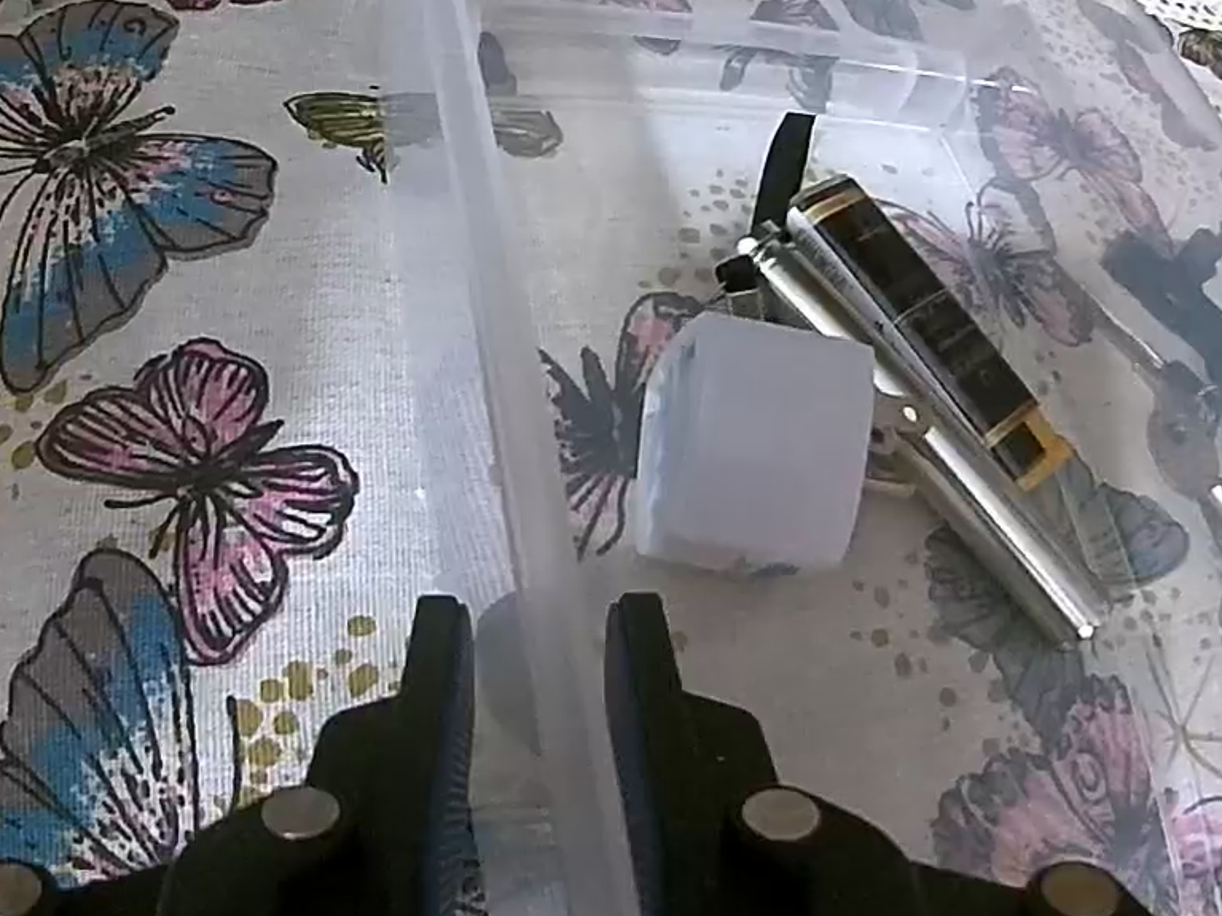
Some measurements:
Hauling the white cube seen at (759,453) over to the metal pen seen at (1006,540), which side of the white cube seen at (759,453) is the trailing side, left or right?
left
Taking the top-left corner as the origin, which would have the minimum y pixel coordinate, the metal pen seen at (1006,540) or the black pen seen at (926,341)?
the black pen
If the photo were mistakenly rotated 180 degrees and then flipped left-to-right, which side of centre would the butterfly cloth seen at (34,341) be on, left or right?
left
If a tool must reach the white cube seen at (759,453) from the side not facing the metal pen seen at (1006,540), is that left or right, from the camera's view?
left
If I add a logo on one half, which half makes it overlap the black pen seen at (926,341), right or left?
right
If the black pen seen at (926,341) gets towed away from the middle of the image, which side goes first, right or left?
right
